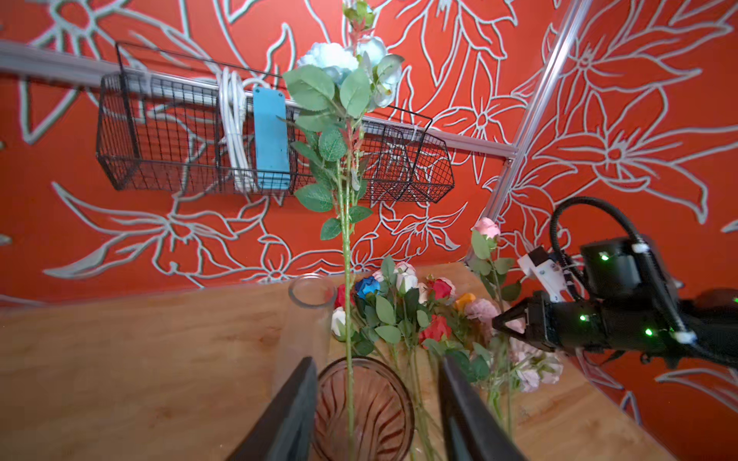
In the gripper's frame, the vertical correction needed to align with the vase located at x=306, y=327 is 19.3 cm down.
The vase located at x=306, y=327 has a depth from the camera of 35.5 cm.
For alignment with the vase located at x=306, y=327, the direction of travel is left.
